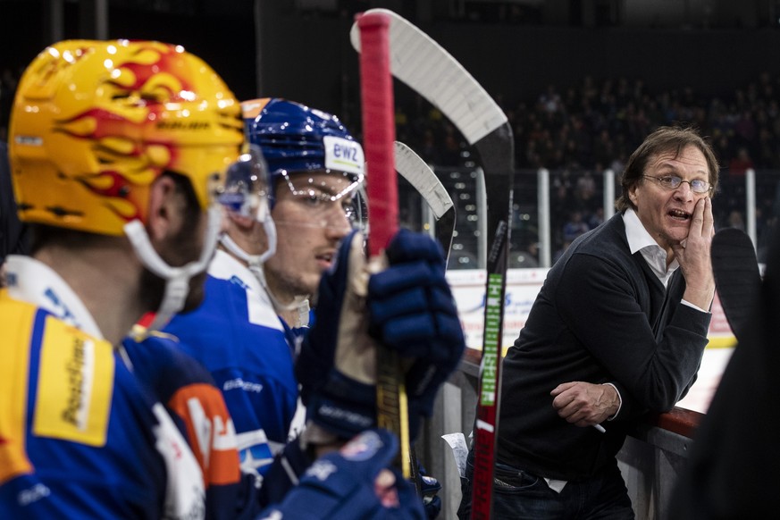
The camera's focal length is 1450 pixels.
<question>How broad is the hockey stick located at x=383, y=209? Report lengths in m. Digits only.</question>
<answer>0.03</answer>
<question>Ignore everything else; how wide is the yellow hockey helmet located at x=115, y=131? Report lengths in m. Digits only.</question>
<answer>0.22</answer>
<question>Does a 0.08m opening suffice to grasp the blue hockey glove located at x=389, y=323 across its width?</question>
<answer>no</answer>
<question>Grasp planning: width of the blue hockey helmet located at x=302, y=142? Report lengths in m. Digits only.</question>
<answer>0.21</answer>
